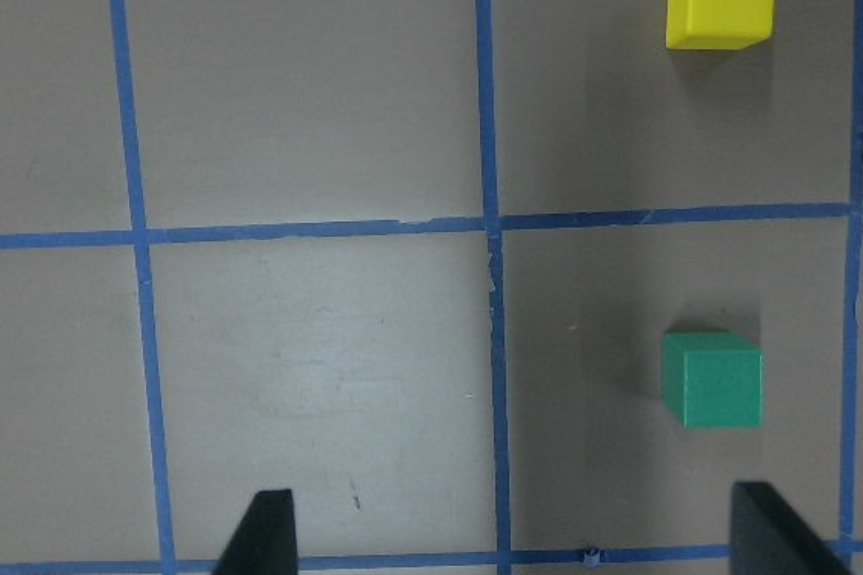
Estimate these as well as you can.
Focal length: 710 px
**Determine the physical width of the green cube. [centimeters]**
My estimate is 6.4cm.

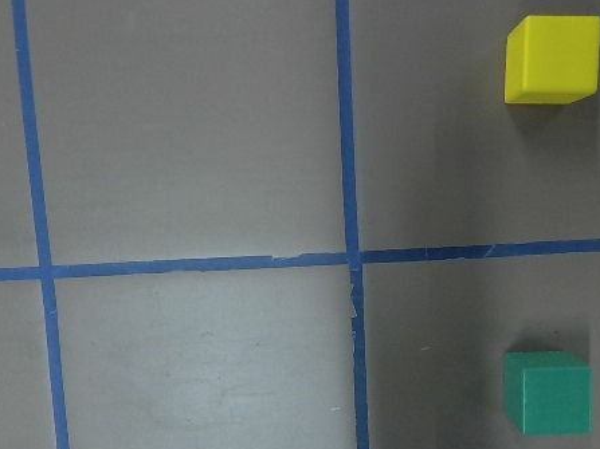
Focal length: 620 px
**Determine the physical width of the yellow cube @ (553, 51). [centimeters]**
My estimate is 6.0cm.

